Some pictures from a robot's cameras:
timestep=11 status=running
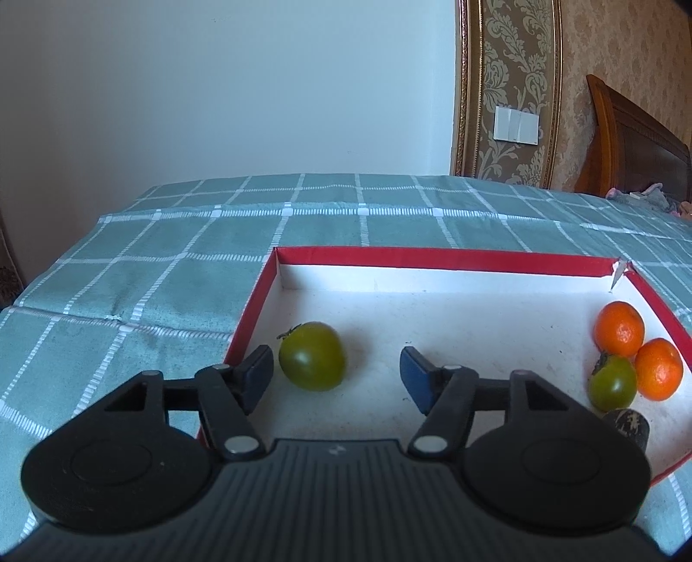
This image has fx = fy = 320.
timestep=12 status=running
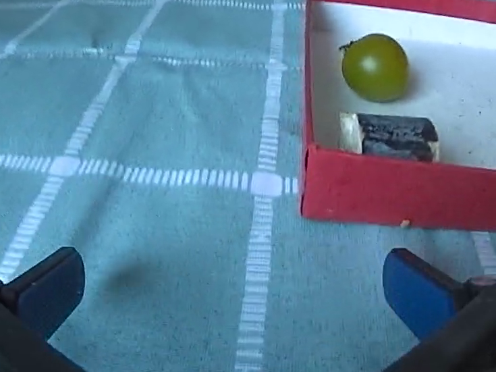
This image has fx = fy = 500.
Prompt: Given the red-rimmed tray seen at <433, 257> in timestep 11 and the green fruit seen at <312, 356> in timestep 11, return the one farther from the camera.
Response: Of the red-rimmed tray seen at <433, 257> in timestep 11 and the green fruit seen at <312, 356> in timestep 11, the camera is farther from the red-rimmed tray.

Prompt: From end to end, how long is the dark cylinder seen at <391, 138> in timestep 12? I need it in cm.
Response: The estimated length of the dark cylinder seen at <391, 138> in timestep 12 is 3.8cm.

